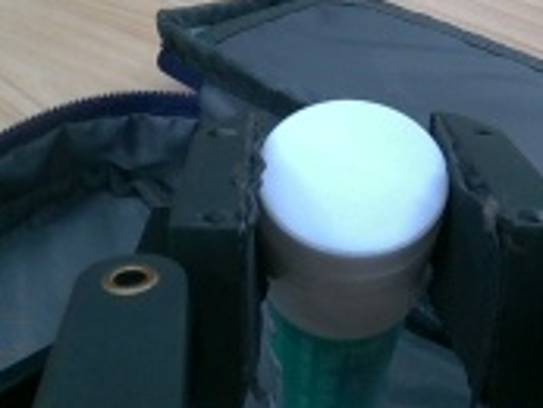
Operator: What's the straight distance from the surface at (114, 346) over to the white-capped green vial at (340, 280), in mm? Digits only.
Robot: 34
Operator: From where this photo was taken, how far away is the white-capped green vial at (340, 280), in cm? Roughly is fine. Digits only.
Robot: 9
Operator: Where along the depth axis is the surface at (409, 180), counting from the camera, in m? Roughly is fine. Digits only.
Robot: 0.09
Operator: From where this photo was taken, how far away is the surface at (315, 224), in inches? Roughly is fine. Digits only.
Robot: 3
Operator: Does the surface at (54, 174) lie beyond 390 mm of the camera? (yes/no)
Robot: no
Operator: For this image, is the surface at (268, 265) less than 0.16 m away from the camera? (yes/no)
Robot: yes
